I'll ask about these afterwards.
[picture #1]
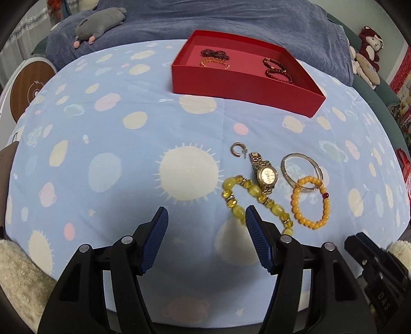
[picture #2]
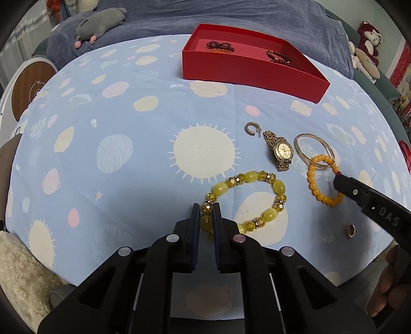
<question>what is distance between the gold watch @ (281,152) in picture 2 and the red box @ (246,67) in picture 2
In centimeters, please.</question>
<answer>13.3 cm</answer>
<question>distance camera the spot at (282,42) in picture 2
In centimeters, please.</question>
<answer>29.3 cm</answer>
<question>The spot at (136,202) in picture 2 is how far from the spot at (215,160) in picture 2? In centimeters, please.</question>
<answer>8.2 cm</answer>
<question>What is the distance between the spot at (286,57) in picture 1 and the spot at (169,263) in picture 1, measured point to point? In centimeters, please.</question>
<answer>46.7 cm</answer>
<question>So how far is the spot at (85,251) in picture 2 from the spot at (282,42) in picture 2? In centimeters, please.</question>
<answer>56.3 cm</answer>
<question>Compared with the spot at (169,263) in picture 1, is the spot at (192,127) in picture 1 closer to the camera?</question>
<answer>Nope</answer>
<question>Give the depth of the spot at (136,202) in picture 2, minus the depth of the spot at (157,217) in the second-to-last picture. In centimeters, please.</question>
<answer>2.8 cm</answer>
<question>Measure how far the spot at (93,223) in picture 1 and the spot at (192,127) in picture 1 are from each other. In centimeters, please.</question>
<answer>15.8 cm</answer>
